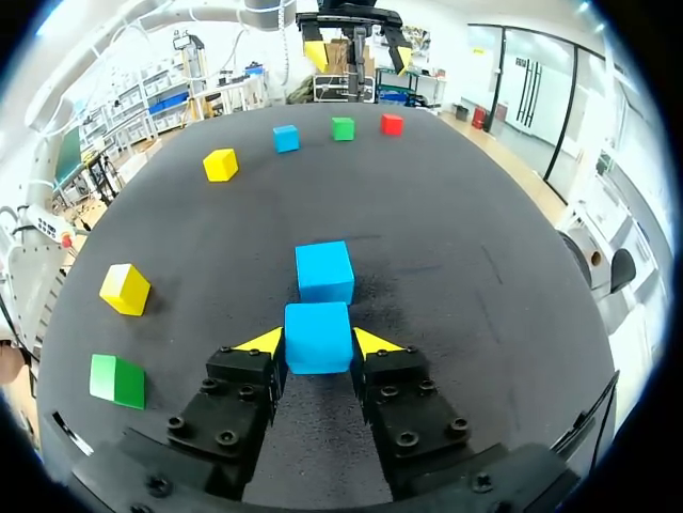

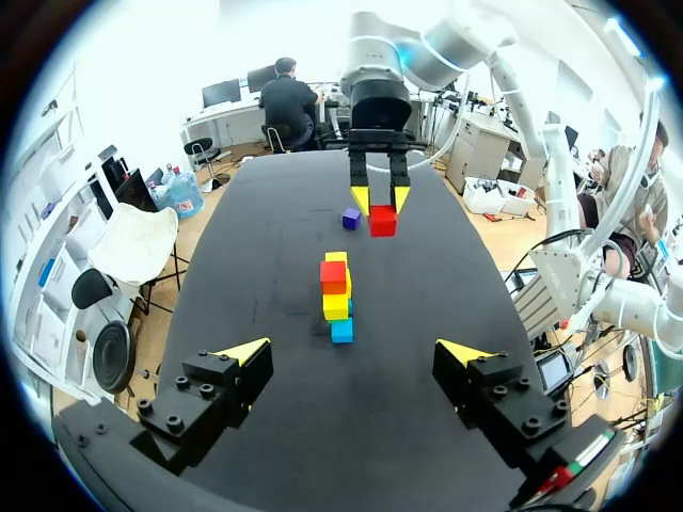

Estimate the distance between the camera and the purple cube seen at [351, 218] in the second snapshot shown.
47.0 cm
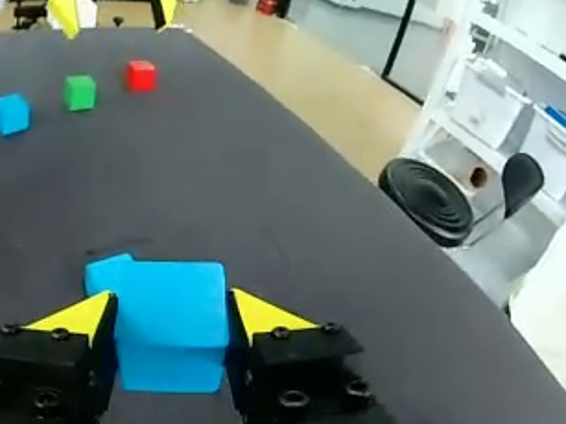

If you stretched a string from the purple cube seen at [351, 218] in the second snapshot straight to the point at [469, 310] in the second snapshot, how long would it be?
29.9 cm
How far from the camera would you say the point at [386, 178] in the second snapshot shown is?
63.7 cm
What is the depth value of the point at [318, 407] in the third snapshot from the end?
9.8 cm
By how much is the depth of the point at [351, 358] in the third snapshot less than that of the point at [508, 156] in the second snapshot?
167.4 cm
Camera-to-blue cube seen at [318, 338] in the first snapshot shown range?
9.4 cm
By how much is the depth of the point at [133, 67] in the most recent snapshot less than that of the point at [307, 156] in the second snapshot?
29.7 cm
